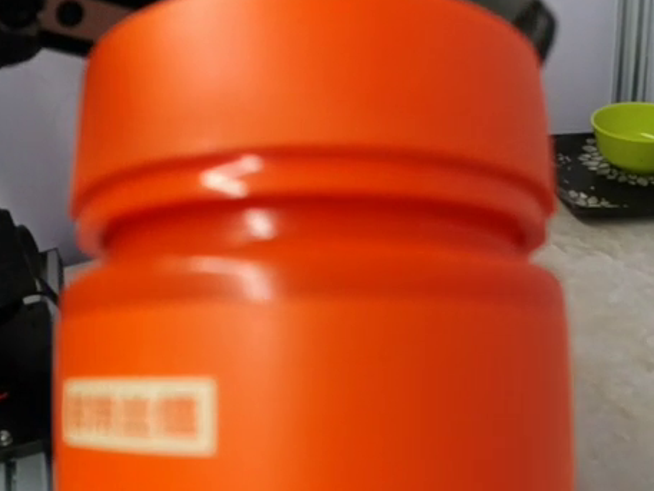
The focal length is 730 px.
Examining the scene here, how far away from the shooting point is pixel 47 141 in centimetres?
70.8

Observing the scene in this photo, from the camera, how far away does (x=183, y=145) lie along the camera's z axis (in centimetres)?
5.5

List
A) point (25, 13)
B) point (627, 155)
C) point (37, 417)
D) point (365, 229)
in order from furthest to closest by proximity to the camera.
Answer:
point (627, 155), point (37, 417), point (25, 13), point (365, 229)

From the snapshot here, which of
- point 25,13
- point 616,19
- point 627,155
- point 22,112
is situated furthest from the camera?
point 616,19

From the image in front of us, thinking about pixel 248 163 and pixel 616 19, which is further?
pixel 616 19

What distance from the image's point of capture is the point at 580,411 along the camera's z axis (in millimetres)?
478

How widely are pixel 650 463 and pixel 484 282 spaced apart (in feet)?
1.46

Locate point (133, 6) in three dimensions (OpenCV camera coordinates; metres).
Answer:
(-0.040, -0.050, 0.145)

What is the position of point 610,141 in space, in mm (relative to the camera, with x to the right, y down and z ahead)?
(306, -114, 761)

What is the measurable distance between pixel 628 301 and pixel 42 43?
548mm

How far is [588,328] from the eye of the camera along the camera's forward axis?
55.6 cm

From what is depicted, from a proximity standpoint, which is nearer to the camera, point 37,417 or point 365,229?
point 365,229

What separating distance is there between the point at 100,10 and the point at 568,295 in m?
0.53

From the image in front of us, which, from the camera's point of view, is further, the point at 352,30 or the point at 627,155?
the point at 627,155

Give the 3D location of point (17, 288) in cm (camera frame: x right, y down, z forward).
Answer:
(-22.2, 3.0, 49.7)

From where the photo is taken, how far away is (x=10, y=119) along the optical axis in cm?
68.8

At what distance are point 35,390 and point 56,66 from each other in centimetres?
32.5

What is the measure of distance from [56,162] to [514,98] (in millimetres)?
725

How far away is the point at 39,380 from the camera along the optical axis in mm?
545

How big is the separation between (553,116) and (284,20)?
3.052ft

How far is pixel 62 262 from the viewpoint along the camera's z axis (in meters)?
0.75

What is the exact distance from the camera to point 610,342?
1.768 ft

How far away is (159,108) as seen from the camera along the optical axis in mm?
57
